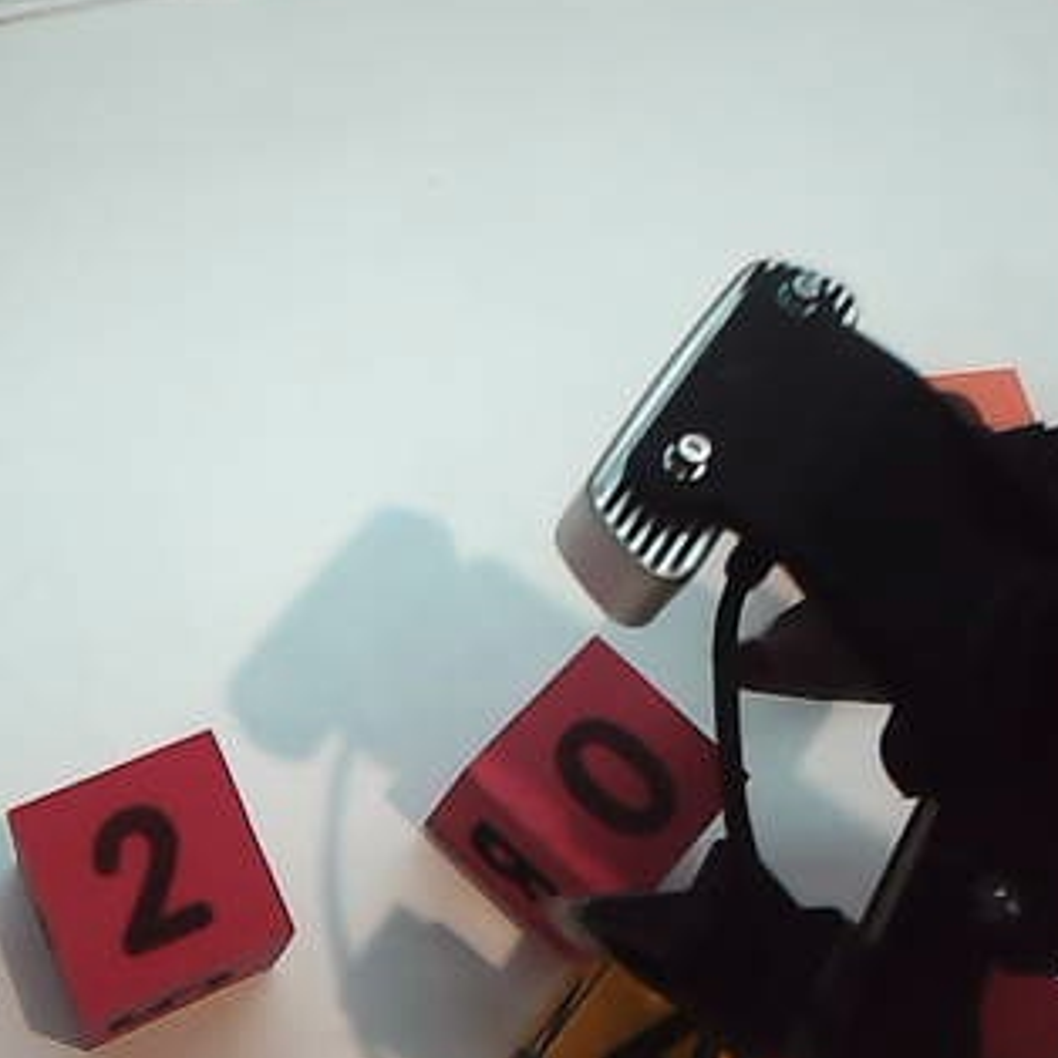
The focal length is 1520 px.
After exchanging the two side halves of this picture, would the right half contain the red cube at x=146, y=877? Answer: yes
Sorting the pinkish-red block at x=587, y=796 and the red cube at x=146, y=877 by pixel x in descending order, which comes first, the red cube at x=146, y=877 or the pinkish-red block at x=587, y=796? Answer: the pinkish-red block
